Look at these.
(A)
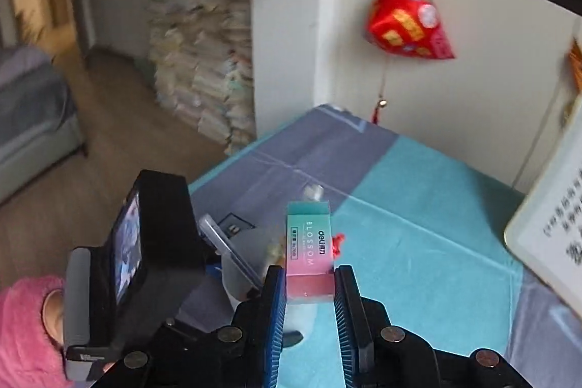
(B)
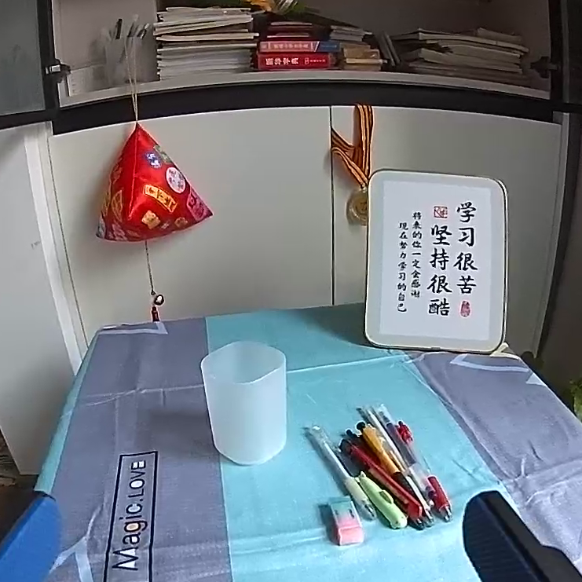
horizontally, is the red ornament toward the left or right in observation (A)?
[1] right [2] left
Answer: [1]
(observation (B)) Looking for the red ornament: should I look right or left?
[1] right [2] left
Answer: [2]
